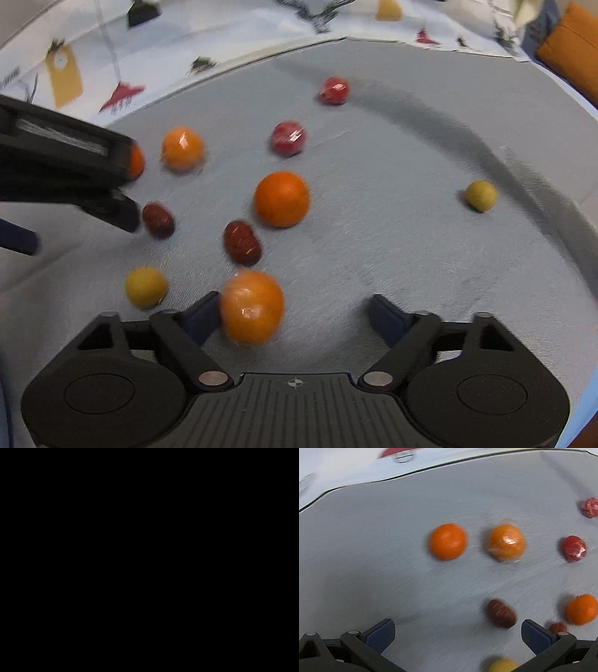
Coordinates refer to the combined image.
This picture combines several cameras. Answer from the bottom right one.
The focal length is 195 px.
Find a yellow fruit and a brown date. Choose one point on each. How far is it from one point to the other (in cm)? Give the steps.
Yellow fruit: at (502, 667), depth: about 15.6 cm
Brown date: at (501, 613), depth: about 17.4 cm
Difference in the image plane: about 4.7 cm
Depth difference = 17.4 - 15.6 = 1.8 cm
Straight-line distance = sqrt(difference in the image plane^2 + depth difference^2) = sqrt(4.7^2 + 1.8^2) = 5.0 cm
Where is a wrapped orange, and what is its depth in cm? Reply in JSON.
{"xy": [506, 542], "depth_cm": 18.6}
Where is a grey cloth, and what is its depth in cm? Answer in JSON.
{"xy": [361, 556], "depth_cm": 19.6}
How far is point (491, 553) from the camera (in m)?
0.202
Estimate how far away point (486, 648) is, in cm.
17.3
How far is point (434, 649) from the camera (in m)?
0.169
